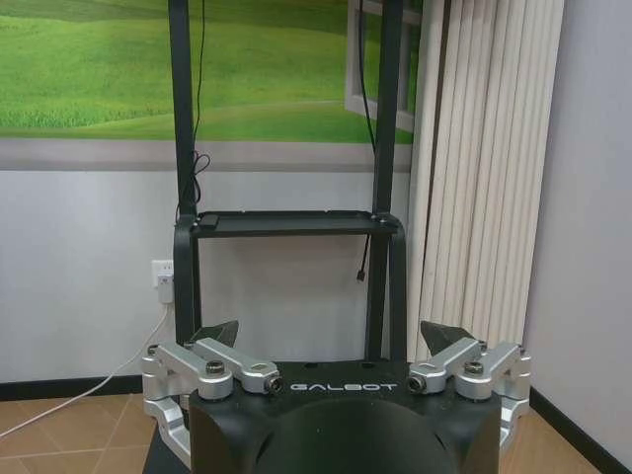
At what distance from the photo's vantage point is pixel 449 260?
110.9 cm

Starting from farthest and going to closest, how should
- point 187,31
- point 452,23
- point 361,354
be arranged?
point 361,354 > point 452,23 > point 187,31

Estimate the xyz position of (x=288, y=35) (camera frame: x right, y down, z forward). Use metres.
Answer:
(-0.061, -0.553, 1.040)

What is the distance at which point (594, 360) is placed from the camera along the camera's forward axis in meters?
0.988

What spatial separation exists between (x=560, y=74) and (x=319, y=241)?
81.3 cm

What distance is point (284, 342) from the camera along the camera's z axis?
1256mm

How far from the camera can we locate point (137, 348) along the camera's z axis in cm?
117.4

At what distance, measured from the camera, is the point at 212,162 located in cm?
109.4

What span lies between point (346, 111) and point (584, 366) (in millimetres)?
950

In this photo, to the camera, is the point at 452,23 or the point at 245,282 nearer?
the point at 452,23

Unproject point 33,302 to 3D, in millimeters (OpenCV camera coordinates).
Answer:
(-807, 183, 1113)

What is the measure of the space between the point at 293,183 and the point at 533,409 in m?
0.971

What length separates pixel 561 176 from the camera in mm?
1065

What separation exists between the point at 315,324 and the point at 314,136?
0.590 meters

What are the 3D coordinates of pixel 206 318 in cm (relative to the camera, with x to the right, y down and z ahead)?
(-32.4, 24.5, 119.8)

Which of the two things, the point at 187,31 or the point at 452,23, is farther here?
the point at 452,23

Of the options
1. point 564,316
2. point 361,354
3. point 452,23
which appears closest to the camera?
point 452,23

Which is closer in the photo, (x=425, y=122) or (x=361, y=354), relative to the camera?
(x=425, y=122)

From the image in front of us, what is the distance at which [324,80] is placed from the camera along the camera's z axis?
1.081 metres

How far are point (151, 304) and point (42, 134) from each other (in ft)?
1.792

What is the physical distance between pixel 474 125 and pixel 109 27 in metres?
0.982

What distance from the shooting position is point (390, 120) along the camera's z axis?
40.10 inches

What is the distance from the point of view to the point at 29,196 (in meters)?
1.042
